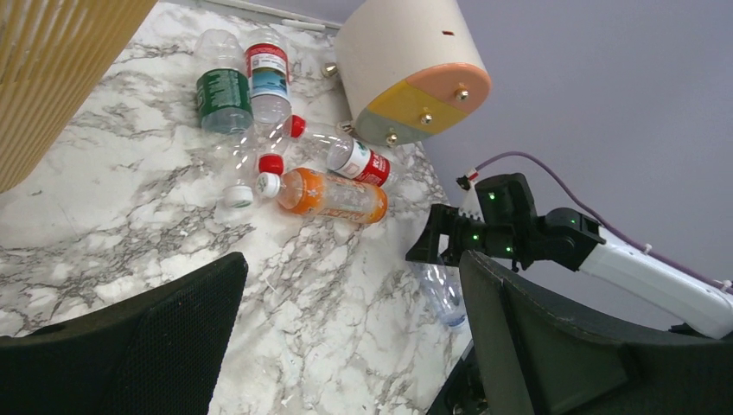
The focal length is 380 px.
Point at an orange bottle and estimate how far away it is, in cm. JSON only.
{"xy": [314, 194], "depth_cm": 49.5}
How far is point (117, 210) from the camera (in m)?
0.367
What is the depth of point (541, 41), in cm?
77.3
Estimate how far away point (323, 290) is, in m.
0.530
